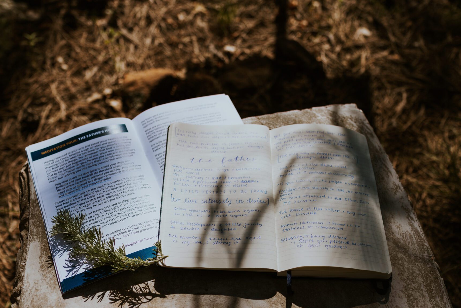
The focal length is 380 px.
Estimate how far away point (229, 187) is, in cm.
45.0
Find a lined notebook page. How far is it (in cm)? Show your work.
Pixel: (326, 199)
Endpoints: (303, 125), (348, 268)
Span in the image = √((348 - 303)² + (268 - 125)²) = 150 px
True span ≈ 17.5 cm
Depth = focal length × true span / span in the image = 380 × 17.5 / 150 = 44.3 cm
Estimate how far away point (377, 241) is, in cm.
42.6
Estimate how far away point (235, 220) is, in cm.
43.0
